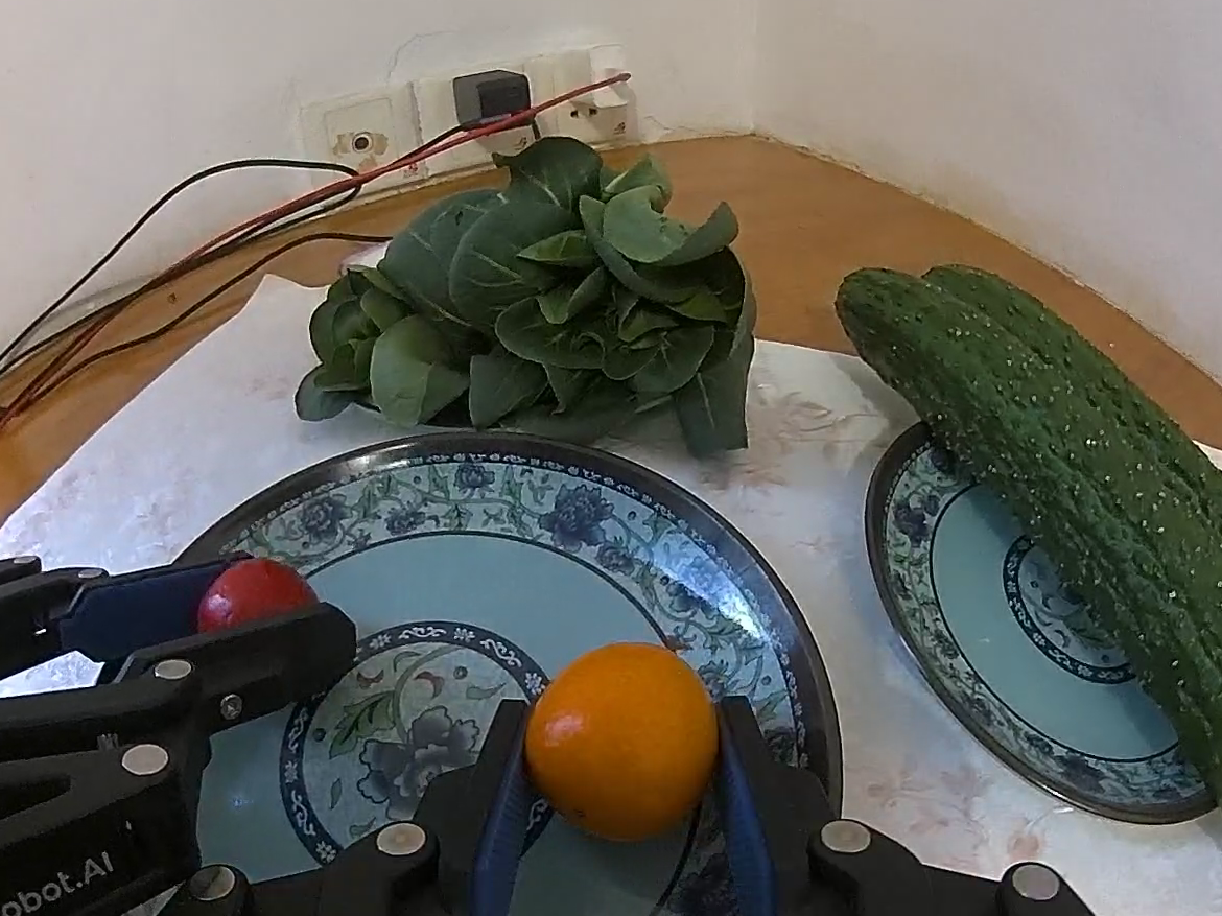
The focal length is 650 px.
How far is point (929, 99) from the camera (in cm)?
36.3
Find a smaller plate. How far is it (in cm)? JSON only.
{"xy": [1012, 650], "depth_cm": 14.5}
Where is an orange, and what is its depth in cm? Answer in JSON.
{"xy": [624, 734], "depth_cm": 9.9}
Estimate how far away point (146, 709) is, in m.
0.08
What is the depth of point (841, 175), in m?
0.45
